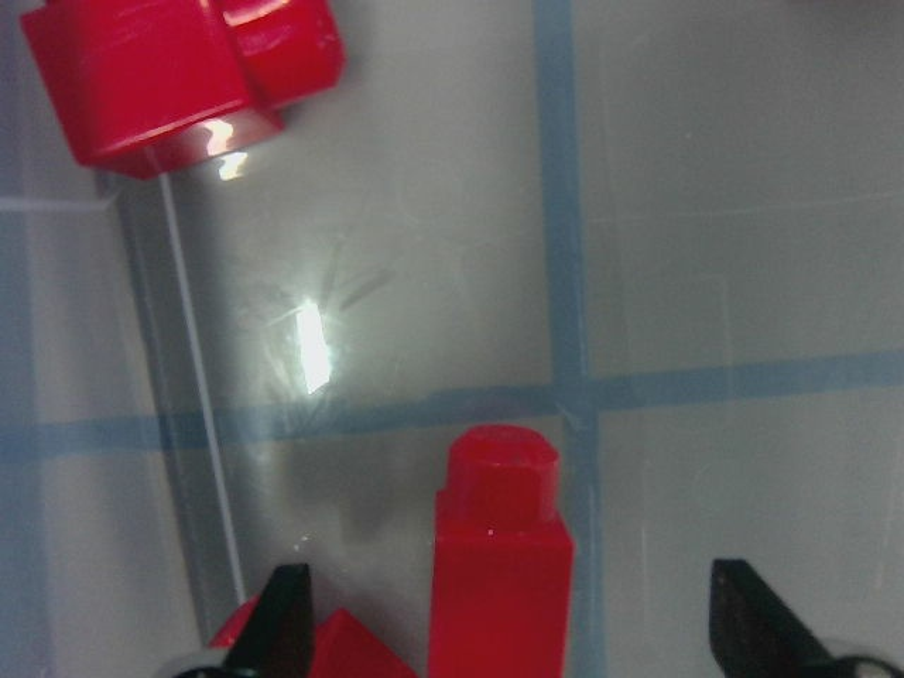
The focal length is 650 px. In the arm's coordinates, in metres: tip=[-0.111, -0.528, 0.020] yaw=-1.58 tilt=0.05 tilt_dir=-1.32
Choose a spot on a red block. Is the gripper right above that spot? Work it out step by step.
Red block: pixel (503, 551)
Spot straight below the gripper: (506, 576)
Gap right in the image ≈ -0.002 m
Gap up in the image ≈ 0.013 m
Image right, in the arm's axes = (cos(yaw), sin(yaw)) = (cos(-1.58), sin(-1.58)) = (-0.009, -1.000)
Image up, in the arm's axes = (-sin(yaw), cos(yaw)) = (1.000, -0.009)
Move = gap right · image right + gap up · image up = -0.002 · (-0.009, -1.000) + 0.013 · (1.000, -0.009) = (0.013, 0.002) m
Goal = tip + move = (-0.111, -0.528) + (0.013, 0.002) = (-0.098, -0.526) m
Distance to move = √(0.013² + 0.002²) = 0.013 m
Lined up (within 0.02 m)? 0.013 < 0.02, so yes
